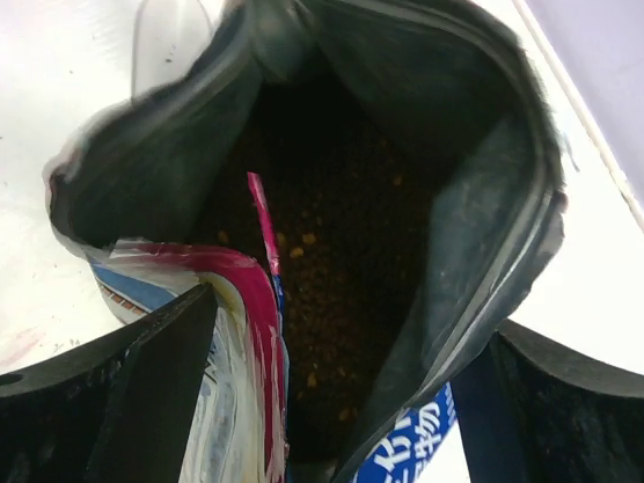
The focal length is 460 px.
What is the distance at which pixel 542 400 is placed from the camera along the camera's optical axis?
0.071m

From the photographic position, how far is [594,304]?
0.470m

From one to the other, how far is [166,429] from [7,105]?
14.60 inches

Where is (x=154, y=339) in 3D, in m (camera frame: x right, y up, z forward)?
(-0.037, -0.022, 0.104)

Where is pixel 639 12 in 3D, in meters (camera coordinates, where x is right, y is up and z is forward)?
(0.289, 0.208, 0.391)

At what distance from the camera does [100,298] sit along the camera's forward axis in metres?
0.375

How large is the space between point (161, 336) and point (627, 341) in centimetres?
52.8

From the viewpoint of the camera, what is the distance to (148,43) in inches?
15.59

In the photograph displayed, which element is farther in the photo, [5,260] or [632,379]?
[5,260]

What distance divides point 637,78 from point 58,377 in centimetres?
53.1

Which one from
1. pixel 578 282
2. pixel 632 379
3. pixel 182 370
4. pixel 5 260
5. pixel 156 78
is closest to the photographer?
pixel 632 379

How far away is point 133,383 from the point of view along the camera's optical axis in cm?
9.4

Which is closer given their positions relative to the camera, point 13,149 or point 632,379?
point 632,379

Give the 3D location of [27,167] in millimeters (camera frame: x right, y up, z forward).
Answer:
(-236, 59, 371)

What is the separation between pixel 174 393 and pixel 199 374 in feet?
0.063

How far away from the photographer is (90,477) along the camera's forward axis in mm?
79

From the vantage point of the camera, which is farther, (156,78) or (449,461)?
(449,461)

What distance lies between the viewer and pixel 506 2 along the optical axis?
0.475 metres

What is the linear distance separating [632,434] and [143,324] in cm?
9.8

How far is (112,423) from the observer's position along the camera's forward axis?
86 millimetres

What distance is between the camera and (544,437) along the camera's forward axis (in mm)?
70

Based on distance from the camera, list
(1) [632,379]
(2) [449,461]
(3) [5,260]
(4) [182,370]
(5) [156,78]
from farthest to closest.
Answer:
(2) [449,461] → (5) [156,78] → (3) [5,260] → (4) [182,370] → (1) [632,379]

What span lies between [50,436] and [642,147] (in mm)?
564
